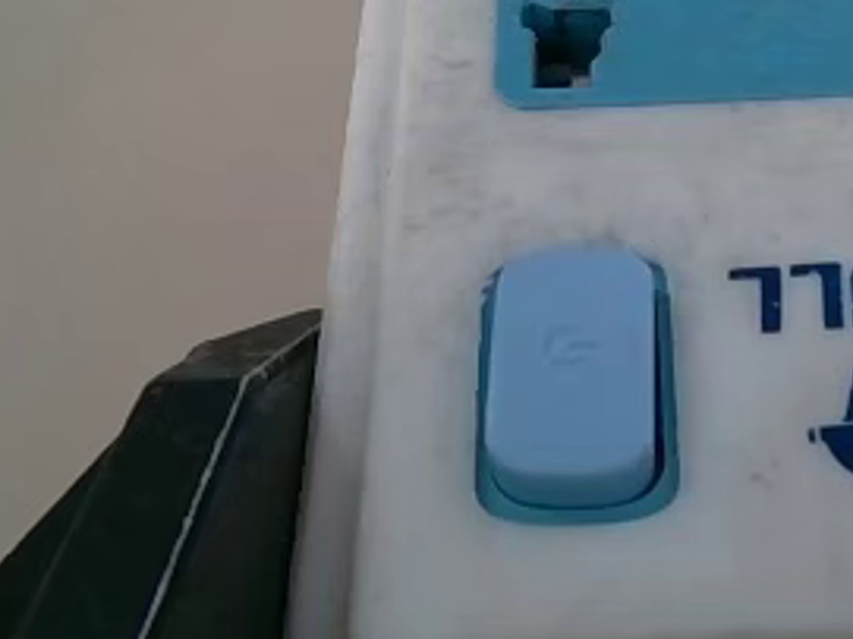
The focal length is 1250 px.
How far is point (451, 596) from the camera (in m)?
0.073
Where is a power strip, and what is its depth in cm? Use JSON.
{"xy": [738, 467], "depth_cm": 7.7}
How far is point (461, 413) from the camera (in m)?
0.080
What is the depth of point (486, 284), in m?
0.086
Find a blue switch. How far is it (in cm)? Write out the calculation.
Pixel: (577, 319)
Endpoints: (577, 250), (577, 520)
Size in the image = 520 − 250 = 270 px
Physical size ≈ 1.8 cm
Depth = focal length × physical size ÷ size in the image = 1250 × 1.8 ÷ 270 = 8.3 cm
